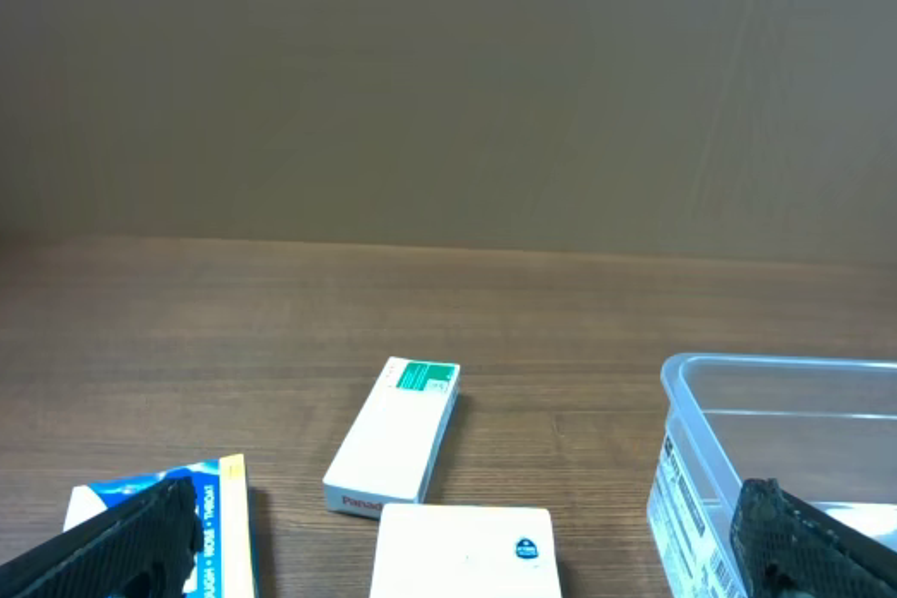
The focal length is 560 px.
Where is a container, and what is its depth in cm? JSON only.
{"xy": [882, 437], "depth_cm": 29.7}
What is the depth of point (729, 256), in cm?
63.6
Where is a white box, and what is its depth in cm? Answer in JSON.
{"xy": [383, 465], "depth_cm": 30.0}
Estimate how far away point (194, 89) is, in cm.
53.4
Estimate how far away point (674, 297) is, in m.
0.55
